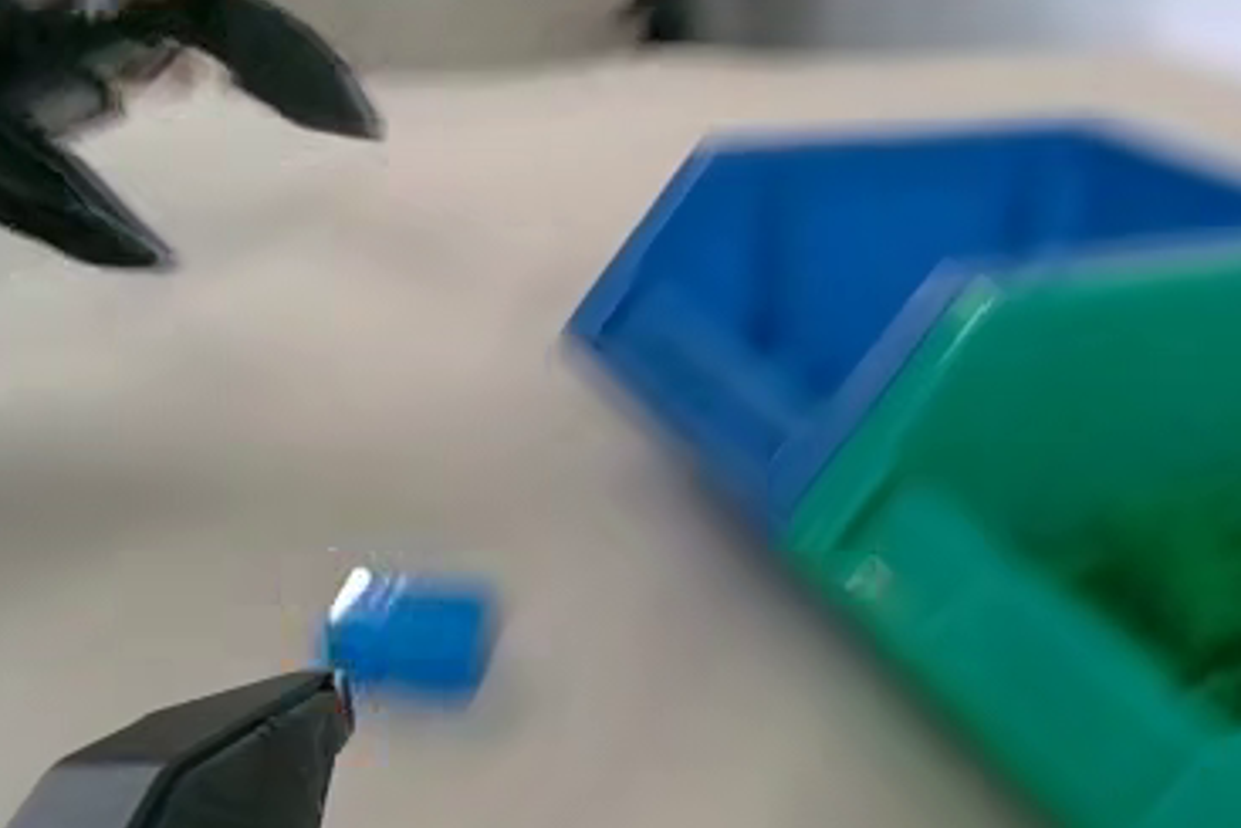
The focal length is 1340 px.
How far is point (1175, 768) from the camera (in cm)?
20.1
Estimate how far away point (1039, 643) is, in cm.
22.5
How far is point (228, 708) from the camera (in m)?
0.085
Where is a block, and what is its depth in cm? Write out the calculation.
Pixel: (414, 633)
Edges: (327, 628), (495, 644)
Span in the image = sqrt((495 - 327)**2 + (644 - 628)**2) = 169 px
True span ~ 3.3 cm
Depth = focal length * true span / span in the image = 1340 * 3.3 / 169 = 26.2 cm
